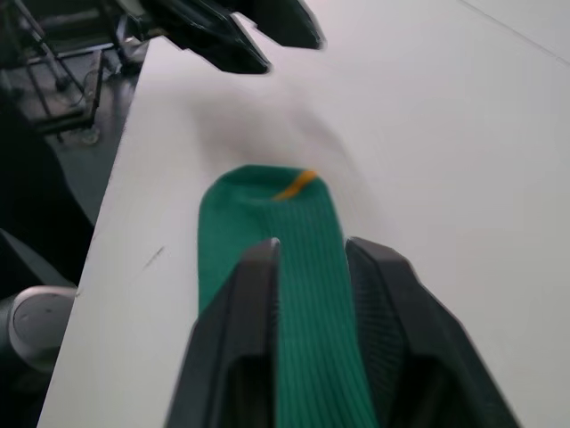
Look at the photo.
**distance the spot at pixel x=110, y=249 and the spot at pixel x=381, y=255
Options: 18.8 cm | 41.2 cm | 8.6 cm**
18.8 cm

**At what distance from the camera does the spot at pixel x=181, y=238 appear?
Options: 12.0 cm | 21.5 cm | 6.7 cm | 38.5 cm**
21.5 cm

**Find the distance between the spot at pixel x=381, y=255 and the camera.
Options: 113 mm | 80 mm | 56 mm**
80 mm

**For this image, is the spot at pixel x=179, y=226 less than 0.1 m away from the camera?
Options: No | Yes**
No

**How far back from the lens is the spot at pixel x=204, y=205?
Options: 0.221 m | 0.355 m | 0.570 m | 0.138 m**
0.221 m

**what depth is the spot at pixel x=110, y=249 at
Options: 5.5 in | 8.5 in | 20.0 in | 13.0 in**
8.5 in

